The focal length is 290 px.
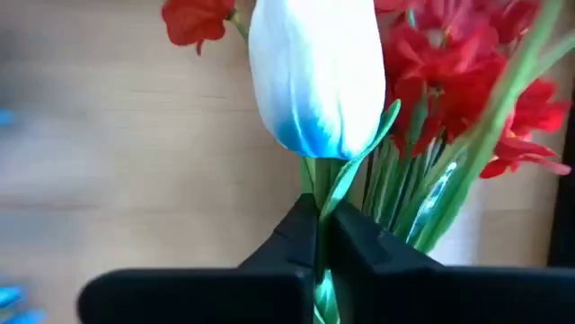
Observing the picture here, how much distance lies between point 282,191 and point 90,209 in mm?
104

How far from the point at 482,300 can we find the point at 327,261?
2.21 inches

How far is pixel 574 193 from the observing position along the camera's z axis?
0.147 m

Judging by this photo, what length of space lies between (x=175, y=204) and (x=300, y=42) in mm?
113

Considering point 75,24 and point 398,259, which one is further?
point 75,24

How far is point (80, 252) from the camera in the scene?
159 mm

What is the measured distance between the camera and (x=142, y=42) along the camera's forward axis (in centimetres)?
14.4

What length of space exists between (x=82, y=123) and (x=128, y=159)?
3.0 cm

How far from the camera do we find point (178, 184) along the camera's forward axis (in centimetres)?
15.4

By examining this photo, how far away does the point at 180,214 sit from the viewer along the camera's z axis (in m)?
0.156

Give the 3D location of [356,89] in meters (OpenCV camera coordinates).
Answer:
(0.021, -0.020, 0.086)

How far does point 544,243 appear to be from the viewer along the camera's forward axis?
15.8 centimetres

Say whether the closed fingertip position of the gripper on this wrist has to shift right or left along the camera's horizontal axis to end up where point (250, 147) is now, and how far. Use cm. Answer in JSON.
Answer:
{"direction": "left", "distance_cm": 2.9}

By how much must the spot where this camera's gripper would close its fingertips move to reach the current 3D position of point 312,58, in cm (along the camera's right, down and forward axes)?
(-0.3, -4.6, -2.8)

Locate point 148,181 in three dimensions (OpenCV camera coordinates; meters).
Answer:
(-0.073, 0.012, 0.154)

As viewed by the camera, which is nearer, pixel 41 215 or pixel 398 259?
pixel 398 259

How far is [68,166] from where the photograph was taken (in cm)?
15.3

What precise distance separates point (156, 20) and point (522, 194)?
0.210 m

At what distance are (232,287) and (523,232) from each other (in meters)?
0.185

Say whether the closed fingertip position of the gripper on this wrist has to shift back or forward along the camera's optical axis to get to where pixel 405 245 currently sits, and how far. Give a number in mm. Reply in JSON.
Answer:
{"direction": "back", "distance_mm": 40}

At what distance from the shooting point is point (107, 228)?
6.18 inches

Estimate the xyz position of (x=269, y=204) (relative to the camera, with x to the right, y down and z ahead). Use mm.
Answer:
(-9, 24, 156)

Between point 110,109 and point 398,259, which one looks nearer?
point 398,259

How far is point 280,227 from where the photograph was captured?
3.07 inches

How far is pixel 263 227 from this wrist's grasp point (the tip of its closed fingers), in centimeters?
5.6
